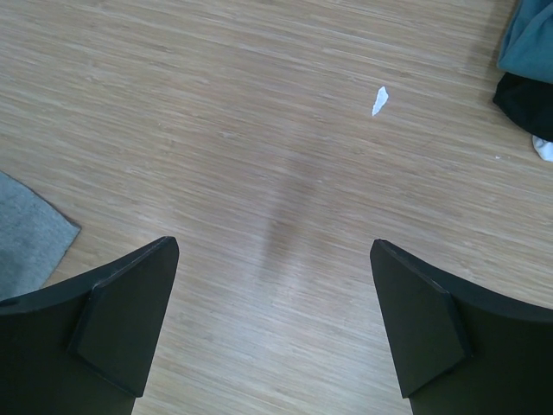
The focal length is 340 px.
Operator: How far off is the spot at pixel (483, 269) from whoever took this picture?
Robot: 29.8 centimetres.
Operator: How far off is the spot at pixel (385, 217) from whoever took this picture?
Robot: 31.0 centimetres.
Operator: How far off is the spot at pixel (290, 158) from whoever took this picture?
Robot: 32.3 centimetres.
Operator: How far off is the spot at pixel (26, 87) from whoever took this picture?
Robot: 35.8 centimetres.
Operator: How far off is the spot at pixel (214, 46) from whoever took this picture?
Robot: 33.8 centimetres.
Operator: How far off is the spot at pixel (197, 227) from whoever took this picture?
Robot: 32.8 centimetres.
